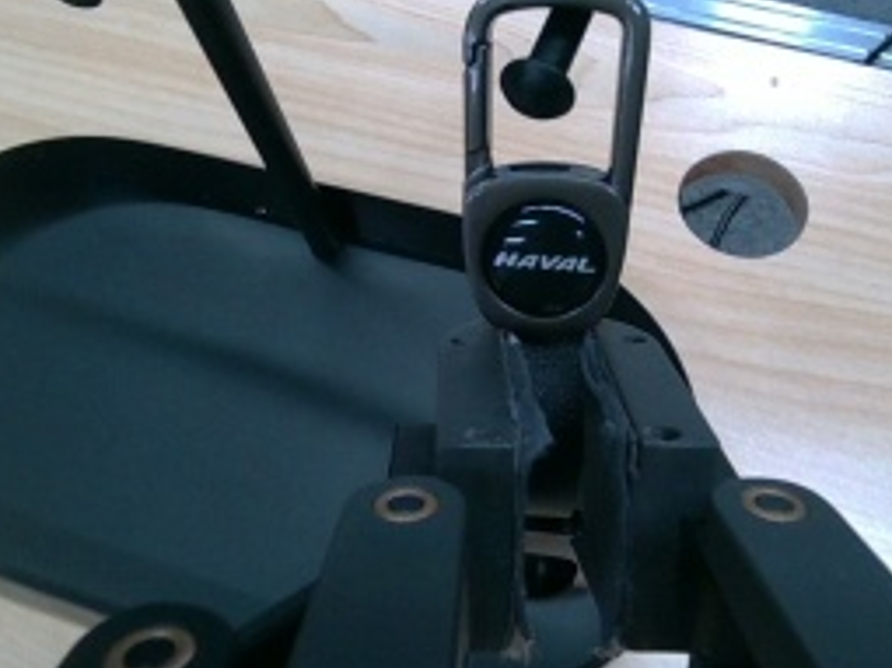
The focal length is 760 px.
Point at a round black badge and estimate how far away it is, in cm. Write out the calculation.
Location: (543, 243)
Endpoints: (484, 260), (603, 260)
Size in pixels = 603 - 484 = 119 px
True size ~ 1.6 cm
Distance = focal length * true size / size in pixels = 760 * 1.6 / 119 = 10.2 cm
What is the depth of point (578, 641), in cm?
22.9
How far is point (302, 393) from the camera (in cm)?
27.0
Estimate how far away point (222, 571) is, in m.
0.245
